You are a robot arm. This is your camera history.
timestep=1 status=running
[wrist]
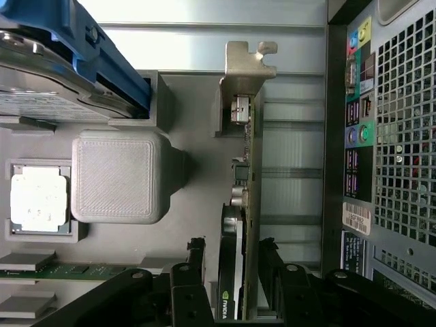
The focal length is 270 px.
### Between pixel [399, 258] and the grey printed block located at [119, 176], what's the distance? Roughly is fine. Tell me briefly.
They're about 15 cm apart.

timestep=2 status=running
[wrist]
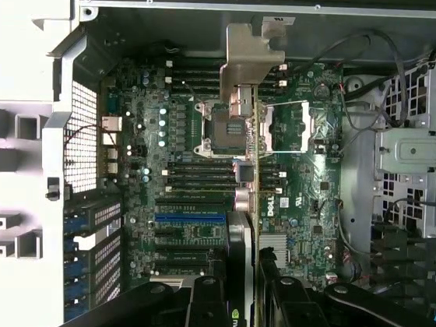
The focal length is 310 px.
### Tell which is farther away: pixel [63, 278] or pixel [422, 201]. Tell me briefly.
That would be pixel [422, 201].

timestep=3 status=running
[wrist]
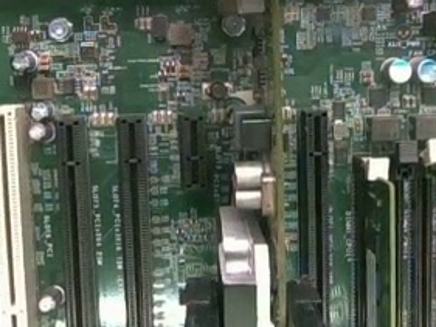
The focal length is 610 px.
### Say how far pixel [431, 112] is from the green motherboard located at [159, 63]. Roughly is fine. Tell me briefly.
About 10 cm.

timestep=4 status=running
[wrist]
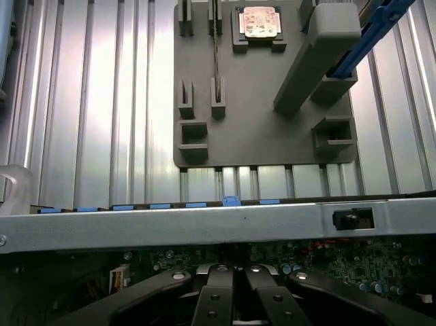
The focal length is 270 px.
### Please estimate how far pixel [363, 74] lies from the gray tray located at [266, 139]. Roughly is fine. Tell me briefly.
The distance is about 16 cm.

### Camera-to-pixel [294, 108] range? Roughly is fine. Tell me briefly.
Estimated at 31 cm.

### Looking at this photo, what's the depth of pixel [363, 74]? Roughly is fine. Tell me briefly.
Approximately 34 cm.

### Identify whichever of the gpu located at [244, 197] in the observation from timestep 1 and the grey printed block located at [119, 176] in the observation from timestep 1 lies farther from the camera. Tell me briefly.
Farther: the gpu

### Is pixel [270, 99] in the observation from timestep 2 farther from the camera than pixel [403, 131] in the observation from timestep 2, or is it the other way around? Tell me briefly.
Pixel [270, 99] in the observation from timestep 2 sits farther back.

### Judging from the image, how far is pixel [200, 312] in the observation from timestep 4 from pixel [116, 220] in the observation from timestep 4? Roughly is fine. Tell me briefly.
7 cm

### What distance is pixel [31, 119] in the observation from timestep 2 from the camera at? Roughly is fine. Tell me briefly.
It's roughly 39 cm from the lens.

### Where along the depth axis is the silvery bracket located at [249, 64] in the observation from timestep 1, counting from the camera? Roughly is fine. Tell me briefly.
It's 10 cm away.

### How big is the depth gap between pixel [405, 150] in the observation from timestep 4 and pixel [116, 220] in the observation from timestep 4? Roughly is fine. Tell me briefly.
19 cm behind.

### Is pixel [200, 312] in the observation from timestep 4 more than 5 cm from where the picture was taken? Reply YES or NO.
YES

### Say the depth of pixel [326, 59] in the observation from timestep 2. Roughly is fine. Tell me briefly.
It's about 39 cm away.

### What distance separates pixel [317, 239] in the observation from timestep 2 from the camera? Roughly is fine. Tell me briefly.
Close to 41 cm.

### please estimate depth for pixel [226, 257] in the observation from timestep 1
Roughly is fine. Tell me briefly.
Close to 15 cm.

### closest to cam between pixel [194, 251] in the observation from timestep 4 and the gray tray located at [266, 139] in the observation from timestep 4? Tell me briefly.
pixel [194, 251] in the observation from timestep 4

